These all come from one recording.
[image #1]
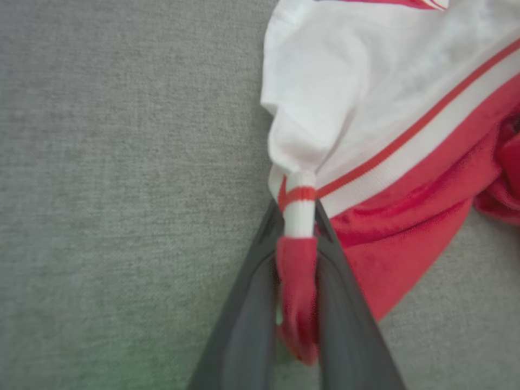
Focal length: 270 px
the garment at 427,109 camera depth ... 8.7 cm
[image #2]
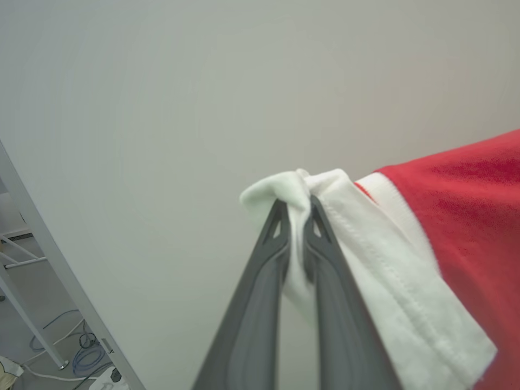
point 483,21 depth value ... 30.9 cm
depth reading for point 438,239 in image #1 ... 9.2 cm
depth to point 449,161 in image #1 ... 9.2 cm
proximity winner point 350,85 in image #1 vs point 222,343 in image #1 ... Point 222,343 in image #1
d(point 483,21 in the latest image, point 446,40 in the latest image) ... 6.3 cm
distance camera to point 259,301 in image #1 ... 6.4 cm
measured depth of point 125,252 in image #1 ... 8.7 cm
